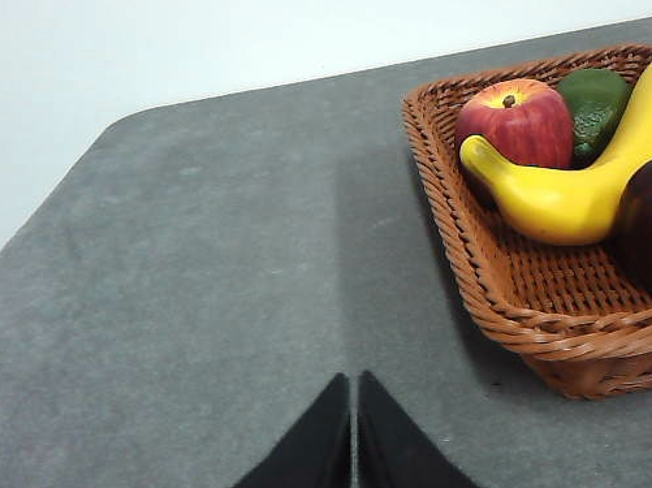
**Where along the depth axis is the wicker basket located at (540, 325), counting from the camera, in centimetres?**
20.4

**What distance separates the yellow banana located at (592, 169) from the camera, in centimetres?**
30.5

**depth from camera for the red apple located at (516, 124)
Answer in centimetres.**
32.4

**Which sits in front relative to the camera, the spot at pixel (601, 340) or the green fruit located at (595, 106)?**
spot at pixel (601, 340)

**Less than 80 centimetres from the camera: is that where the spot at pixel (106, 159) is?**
yep

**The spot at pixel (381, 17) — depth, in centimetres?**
67.6

